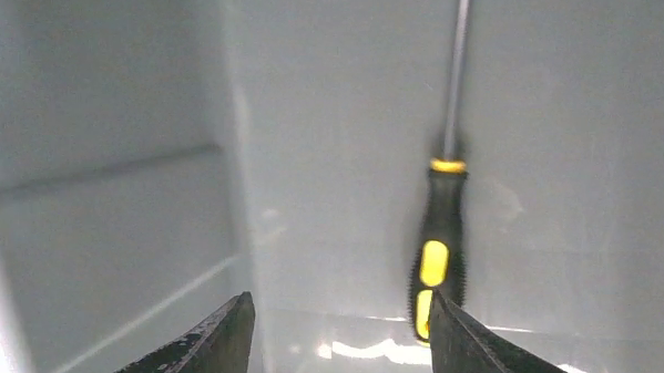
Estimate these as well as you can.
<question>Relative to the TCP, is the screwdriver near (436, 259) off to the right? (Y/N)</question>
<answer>Y.</answer>
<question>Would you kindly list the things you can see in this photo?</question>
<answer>A screwdriver, grey surfaces and two black gripper fingers</answer>
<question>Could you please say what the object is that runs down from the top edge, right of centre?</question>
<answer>A screwdriver</answer>
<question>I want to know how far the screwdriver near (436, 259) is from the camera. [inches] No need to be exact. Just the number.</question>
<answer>10</answer>
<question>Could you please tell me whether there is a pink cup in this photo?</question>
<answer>No, there is no pink cup in view.</answer>
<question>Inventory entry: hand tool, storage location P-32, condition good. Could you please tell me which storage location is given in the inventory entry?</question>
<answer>P-32</answer>
